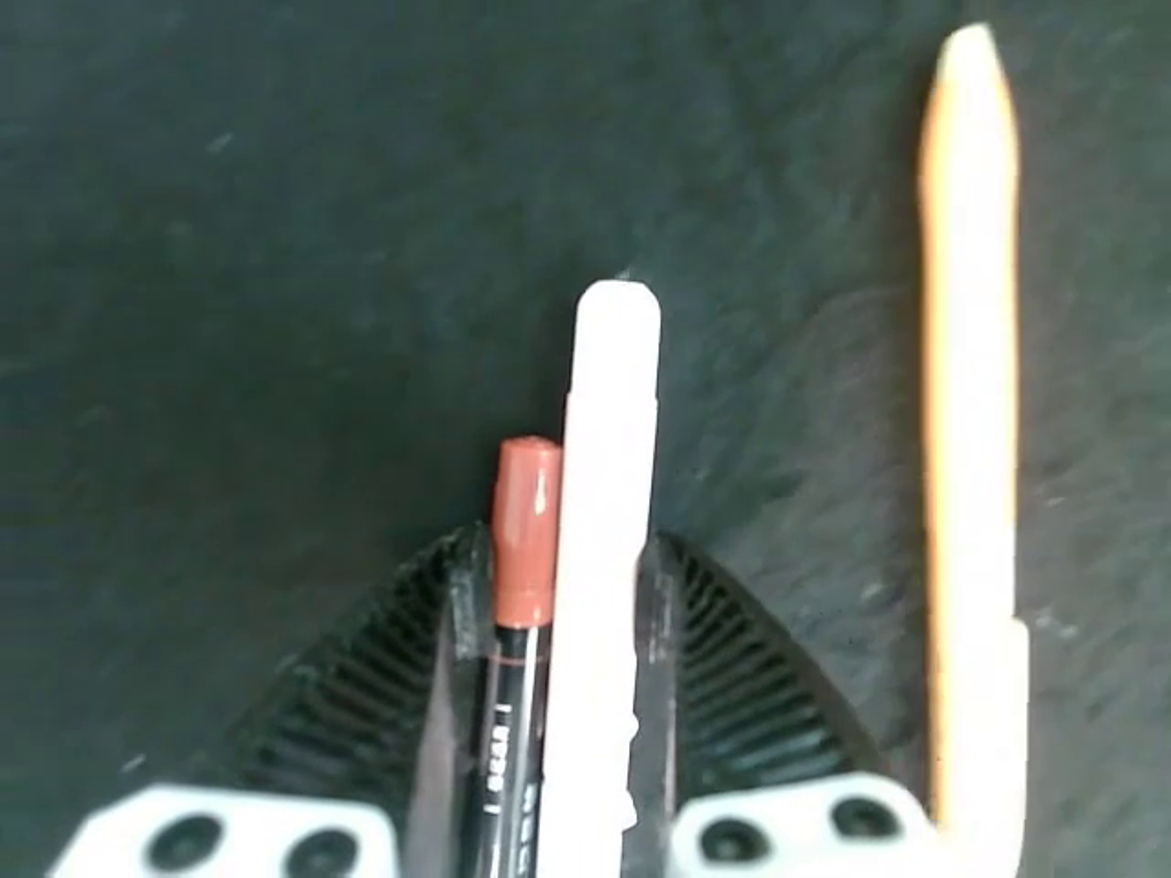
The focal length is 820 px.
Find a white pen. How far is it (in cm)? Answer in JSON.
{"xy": [608, 423], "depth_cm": 12.5}
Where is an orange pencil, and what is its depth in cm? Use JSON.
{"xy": [968, 330], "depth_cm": 12.8}
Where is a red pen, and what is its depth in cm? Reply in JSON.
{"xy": [524, 531], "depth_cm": 12.2}
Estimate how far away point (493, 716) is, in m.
0.12
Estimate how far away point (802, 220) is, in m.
0.13
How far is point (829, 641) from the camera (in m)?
0.14
